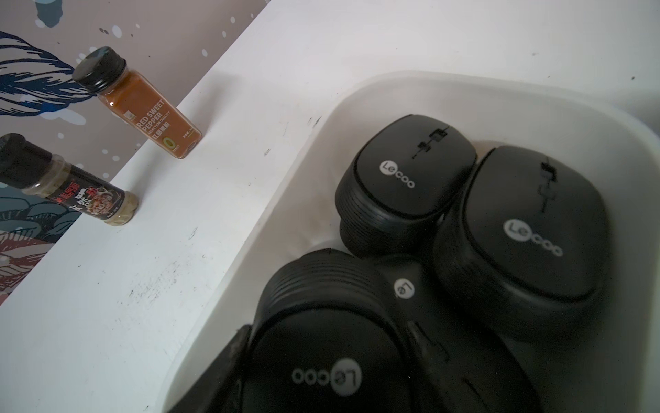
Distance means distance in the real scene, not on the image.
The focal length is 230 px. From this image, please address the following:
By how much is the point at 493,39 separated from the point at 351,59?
0.143 m

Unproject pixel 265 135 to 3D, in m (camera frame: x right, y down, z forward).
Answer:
(-0.071, -0.073, 0.263)

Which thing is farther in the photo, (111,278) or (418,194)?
(111,278)

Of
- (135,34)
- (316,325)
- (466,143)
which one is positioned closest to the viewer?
(316,325)

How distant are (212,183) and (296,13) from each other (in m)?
0.282

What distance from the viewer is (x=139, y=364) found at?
193 millimetres

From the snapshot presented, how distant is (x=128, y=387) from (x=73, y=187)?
0.178 m

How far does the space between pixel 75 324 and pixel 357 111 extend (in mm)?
330

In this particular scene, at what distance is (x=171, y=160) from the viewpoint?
295mm

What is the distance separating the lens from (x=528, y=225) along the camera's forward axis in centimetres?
9.5

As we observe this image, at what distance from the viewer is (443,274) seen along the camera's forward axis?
10.7cm

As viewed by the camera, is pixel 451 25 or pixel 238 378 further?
pixel 451 25

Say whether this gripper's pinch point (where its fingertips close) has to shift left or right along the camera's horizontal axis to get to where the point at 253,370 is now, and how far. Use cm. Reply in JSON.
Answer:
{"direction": "left", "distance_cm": 2.4}

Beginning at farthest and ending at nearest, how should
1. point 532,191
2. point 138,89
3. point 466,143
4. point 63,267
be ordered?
point 63,267 > point 138,89 > point 466,143 > point 532,191

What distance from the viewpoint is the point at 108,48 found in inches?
8.30

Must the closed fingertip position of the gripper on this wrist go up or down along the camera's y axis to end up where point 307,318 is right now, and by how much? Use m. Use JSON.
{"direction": "up", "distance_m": 0.017}

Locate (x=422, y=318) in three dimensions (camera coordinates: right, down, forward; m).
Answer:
(0.042, 0.047, 0.101)

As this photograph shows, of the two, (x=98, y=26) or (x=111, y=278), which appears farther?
(x=98, y=26)

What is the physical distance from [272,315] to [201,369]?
0.277ft

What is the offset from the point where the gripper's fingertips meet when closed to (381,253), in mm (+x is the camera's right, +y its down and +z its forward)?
(29, -25, 34)

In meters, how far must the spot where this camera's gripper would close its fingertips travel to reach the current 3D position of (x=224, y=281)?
0.065

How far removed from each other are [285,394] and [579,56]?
0.305m

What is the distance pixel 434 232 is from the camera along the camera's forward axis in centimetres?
12.3

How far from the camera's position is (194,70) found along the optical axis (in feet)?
1.322

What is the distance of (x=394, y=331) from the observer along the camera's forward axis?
75 millimetres

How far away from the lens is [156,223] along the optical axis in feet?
0.837

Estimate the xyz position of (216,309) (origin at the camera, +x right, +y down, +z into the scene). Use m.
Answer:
(-0.059, 0.052, 0.123)
